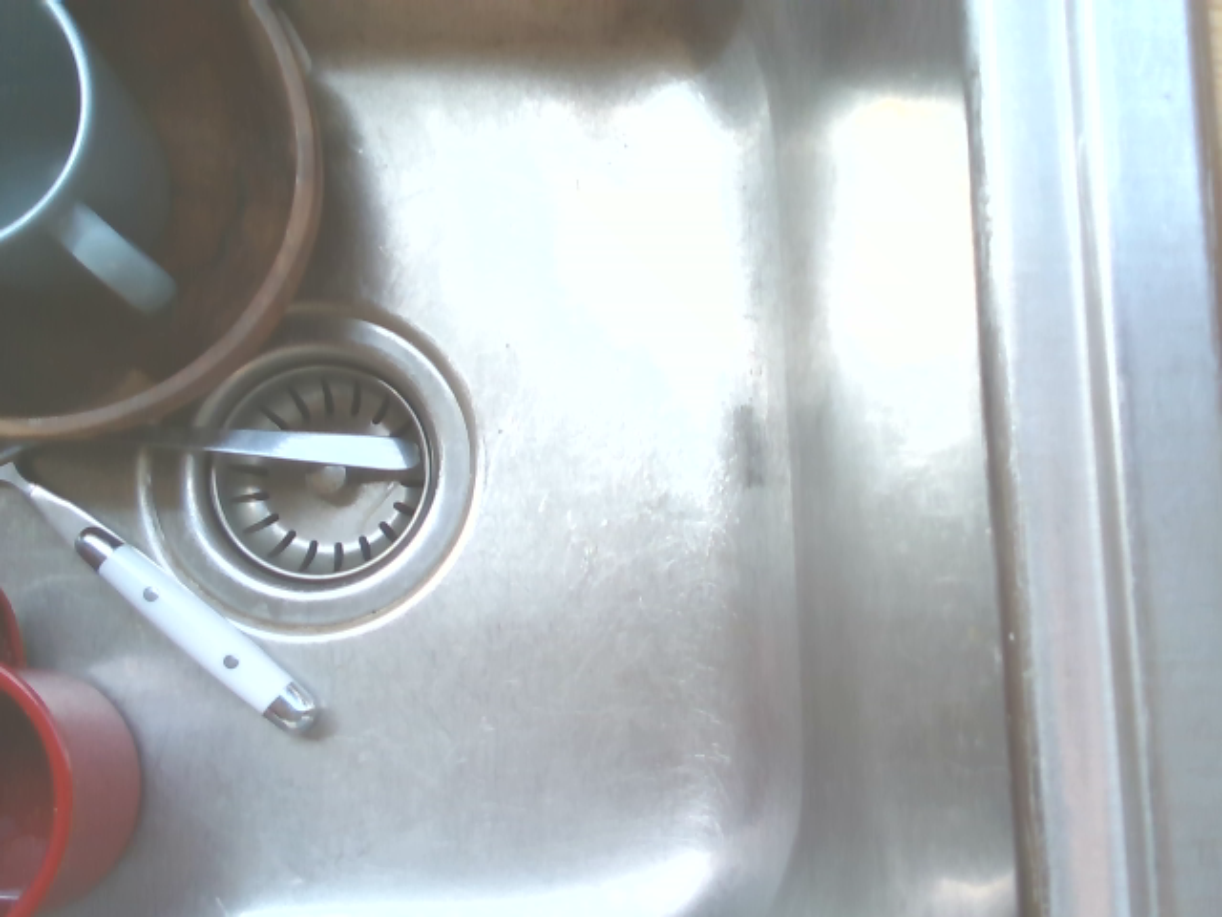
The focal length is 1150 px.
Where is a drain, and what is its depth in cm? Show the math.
Pixel: (308, 524)
Edges: (210, 472), (428, 472)
Size in pixels = 428 - 210 = 218 px
Actual size ≈ 7.3 cm
Distance = focal length · actual size / size in pixels = 1150 · 7.3 / 218 = 38.5 cm
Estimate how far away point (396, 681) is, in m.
0.374
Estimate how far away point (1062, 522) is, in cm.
20.0
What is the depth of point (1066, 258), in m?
0.205
